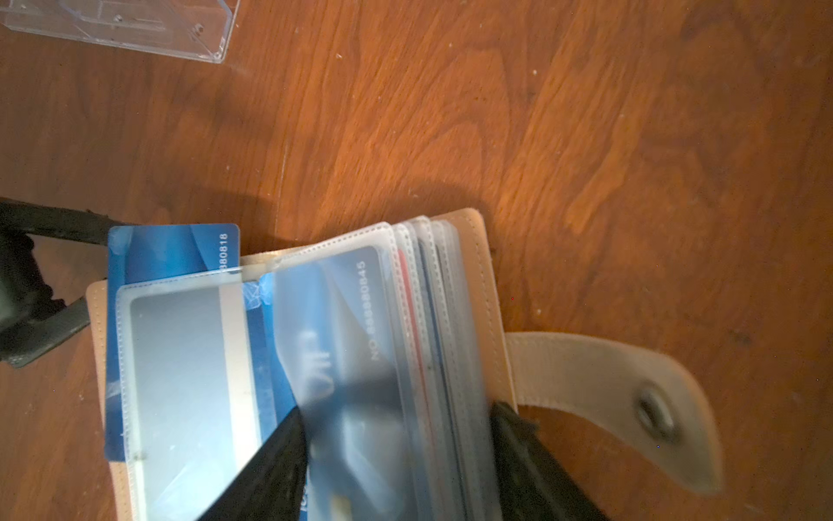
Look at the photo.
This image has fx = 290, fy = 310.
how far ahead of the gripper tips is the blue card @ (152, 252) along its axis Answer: 2.4 cm
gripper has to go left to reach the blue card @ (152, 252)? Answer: yes
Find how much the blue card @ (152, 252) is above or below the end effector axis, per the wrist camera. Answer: up 4.5 cm
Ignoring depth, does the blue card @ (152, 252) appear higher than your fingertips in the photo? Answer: yes
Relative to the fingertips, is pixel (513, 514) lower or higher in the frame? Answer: lower
